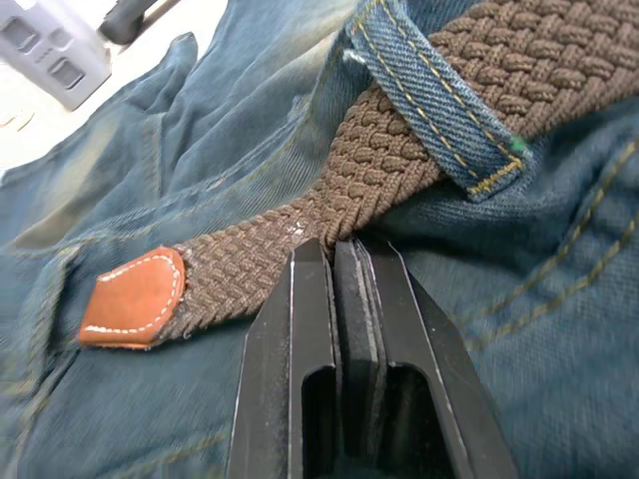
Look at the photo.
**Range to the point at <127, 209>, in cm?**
The depth is 17.3 cm.

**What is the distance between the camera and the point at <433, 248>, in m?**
Its depth is about 0.087 m.

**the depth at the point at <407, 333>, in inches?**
Roughly 2.5 in from the viewpoint.

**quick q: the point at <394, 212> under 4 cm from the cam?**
No

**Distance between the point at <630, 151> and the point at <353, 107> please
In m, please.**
0.053 m or so.

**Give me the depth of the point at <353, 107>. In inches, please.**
About 3.5 in.

